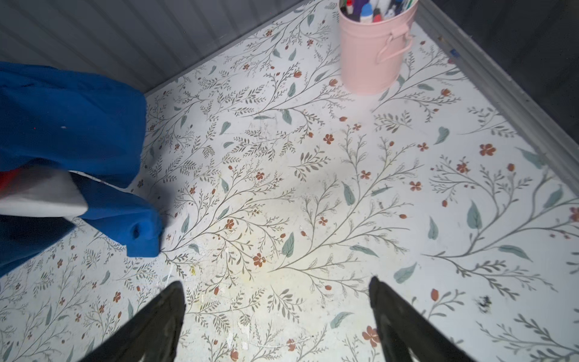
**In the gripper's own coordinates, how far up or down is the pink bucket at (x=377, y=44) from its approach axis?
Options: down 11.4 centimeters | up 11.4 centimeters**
up 11.4 centimeters

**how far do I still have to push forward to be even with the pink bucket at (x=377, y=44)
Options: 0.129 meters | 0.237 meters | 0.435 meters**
0.237 meters

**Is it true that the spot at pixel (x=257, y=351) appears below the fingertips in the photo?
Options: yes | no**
yes

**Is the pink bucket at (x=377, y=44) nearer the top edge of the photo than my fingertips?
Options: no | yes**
yes

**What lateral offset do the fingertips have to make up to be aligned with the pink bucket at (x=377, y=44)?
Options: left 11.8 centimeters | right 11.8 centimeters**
right 11.8 centimeters

